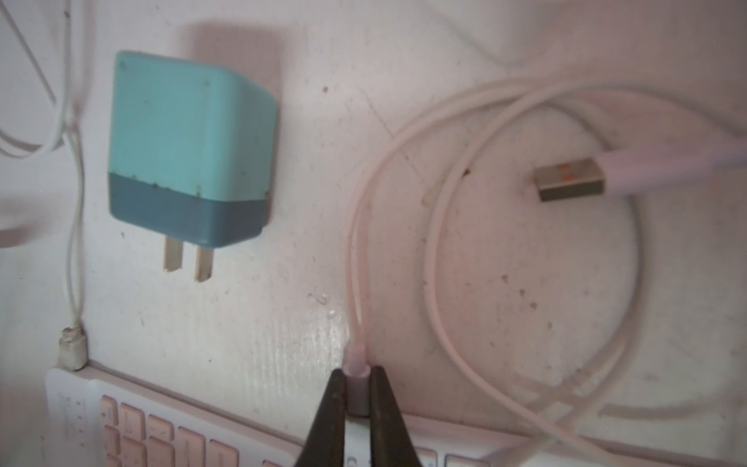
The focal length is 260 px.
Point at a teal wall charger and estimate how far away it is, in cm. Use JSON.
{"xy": [190, 149], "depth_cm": 7.1}
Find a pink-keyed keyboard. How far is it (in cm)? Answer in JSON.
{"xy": [120, 429], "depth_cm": 12.9}
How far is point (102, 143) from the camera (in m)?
0.109
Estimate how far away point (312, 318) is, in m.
0.099
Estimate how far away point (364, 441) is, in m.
0.097
